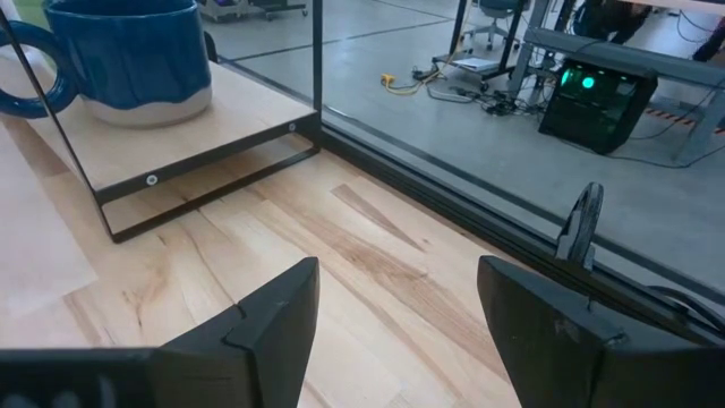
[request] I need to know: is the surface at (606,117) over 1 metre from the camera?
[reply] Yes.
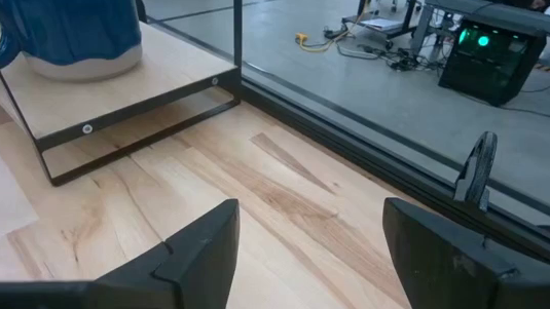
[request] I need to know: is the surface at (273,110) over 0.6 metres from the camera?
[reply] No.
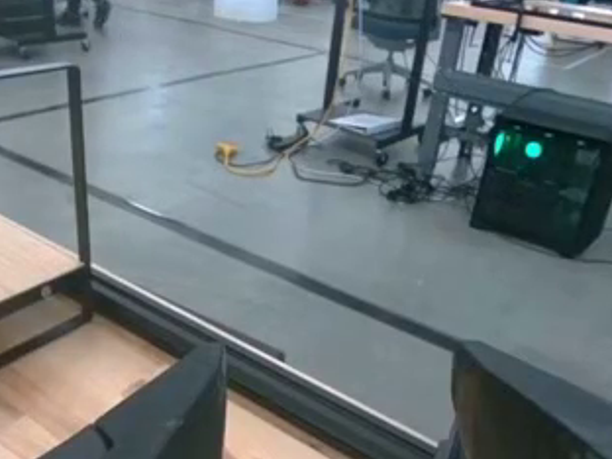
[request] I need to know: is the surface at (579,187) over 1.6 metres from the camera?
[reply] Yes.
